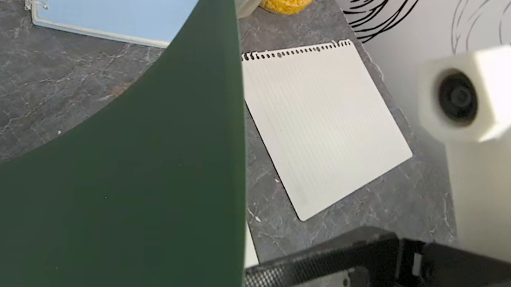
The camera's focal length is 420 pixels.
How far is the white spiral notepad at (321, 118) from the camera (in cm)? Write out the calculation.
Real span ≈ 18.0 cm
Opposite edges: (287, 49), (356, 188)
Span in the image = √((356 - 287)² + (188 - 49)²) = 155 px
Distance = focal length × real span / span in the image = 420 × 18.0 / 155 = 48.8 cm
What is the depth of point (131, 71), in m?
0.397
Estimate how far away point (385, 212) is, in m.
0.508
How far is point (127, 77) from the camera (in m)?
0.391
